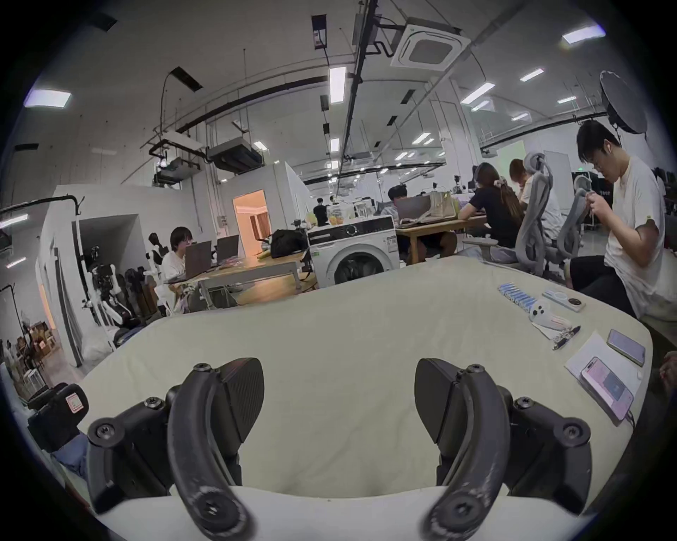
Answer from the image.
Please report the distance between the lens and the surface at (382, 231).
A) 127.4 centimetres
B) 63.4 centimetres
A
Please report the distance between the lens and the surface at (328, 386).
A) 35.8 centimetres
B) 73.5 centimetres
A
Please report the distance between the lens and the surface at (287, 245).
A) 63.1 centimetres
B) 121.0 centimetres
B
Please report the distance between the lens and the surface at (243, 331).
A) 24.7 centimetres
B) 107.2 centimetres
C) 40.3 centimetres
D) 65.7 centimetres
D
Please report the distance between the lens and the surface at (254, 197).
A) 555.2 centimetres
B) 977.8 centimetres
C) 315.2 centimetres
A
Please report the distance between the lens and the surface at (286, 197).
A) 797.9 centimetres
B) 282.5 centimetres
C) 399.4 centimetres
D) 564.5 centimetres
D
